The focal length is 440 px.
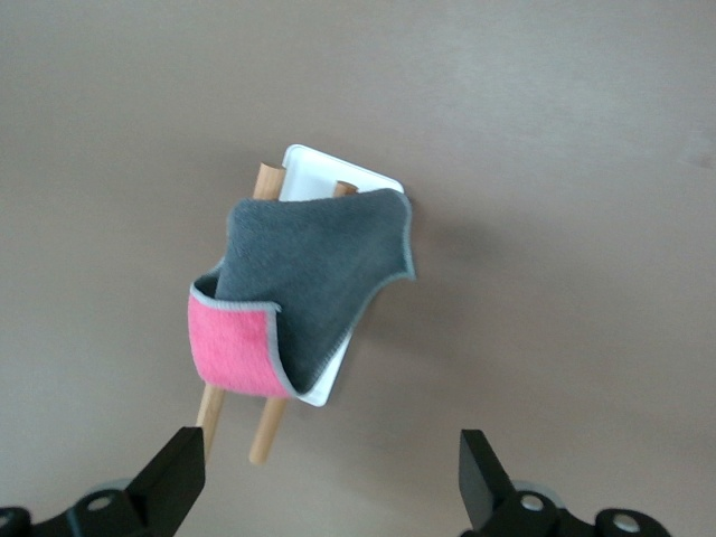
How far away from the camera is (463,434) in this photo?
14.5cm

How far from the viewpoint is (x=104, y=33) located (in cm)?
37.2

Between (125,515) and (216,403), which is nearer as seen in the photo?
(125,515)

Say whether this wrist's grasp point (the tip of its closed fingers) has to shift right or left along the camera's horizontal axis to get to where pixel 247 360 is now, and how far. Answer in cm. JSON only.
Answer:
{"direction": "left", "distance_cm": 6.2}

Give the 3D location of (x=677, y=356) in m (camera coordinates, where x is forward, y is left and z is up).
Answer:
(0.366, -0.269, -0.071)

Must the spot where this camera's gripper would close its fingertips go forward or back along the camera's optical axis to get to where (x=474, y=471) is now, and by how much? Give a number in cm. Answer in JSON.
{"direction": "back", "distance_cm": 3.6}

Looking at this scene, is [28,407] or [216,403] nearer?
[216,403]

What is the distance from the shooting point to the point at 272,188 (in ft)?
0.833

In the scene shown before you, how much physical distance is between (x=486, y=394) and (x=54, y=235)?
46.5 cm

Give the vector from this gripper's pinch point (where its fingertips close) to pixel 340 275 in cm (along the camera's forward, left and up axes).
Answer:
(12.7, 0.4, 6.1)

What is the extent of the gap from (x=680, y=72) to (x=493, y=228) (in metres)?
0.166

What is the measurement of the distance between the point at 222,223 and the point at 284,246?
0.169 meters

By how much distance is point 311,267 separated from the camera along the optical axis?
276 millimetres

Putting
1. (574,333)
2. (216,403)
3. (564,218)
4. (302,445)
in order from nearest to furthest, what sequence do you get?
(216,403) < (564,218) < (574,333) < (302,445)

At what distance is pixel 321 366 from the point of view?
0.330 meters

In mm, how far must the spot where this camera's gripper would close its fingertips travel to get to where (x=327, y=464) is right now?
343

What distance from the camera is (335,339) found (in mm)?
333

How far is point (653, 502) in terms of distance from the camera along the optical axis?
1.352 feet

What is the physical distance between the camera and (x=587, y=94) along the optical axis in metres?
0.319

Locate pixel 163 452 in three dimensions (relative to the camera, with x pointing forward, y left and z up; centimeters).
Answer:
(13.0, 6.0, -5.4)

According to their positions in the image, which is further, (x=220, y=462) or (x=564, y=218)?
(x=220, y=462)

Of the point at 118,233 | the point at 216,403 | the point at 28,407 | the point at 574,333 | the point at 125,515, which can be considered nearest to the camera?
the point at 125,515

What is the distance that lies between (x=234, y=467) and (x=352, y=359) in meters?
0.210

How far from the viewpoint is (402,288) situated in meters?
0.394

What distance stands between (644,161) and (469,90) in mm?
143

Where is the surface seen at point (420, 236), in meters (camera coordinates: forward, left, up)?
(0.376, -0.051, 0.032)

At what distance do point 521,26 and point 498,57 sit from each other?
2.5 cm
